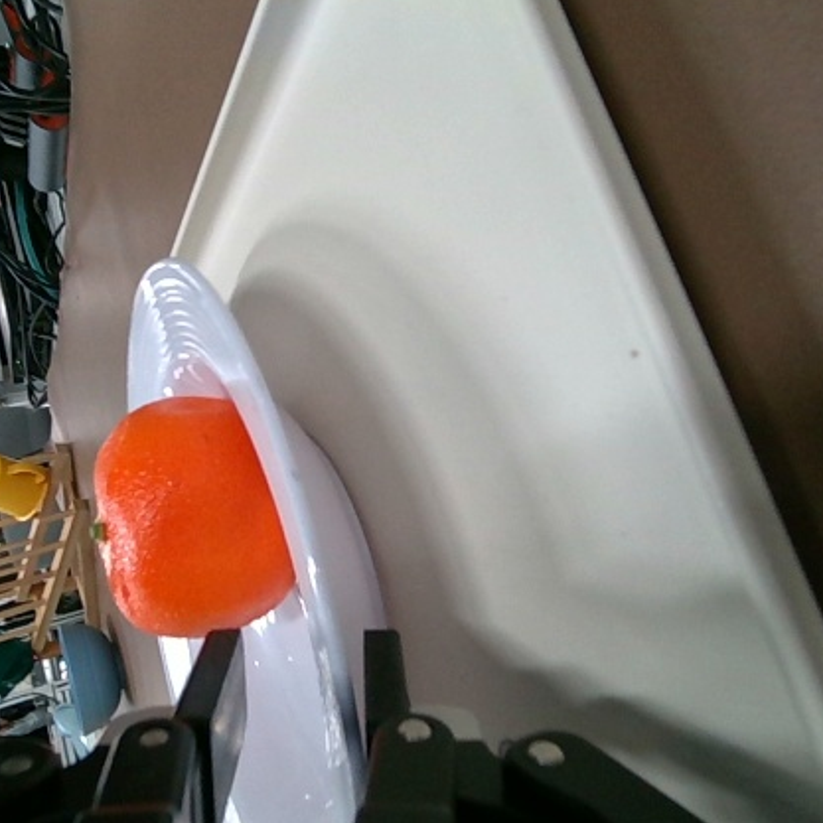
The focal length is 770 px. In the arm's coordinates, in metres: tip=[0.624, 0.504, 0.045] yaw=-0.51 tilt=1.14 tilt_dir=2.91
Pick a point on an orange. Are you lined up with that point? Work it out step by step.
Orange: at (190, 518)
Going straight down, the gripper lands at: (450, 619)
Gap right in the picture ~ -0.051 m
Gap up in the picture ~ 0.013 m
Picture right, in the arm's axes = (cos(yaw), sin(yaw)) = (cos(-0.51), sin(-0.51)) = (0.873, -0.488)
Picture up, in the arm's axes = (-sin(yaw), cos(yaw)) = (0.488, 0.873)
Move = gap right * picture right + gap up * picture up = -0.051 * (0.873, -0.488) + 0.013 * (0.488, 0.873) = (-0.038, 0.036) m
Goal = tip + move = (0.624, 0.504) + (-0.038, 0.036) = (0.586, 0.540) m
Length of the move = sqrt((-0.038)**2 + 0.036**2) = 0.052 m
Lined up (within 0.02 m)? 0.052 >= 0.02, so no
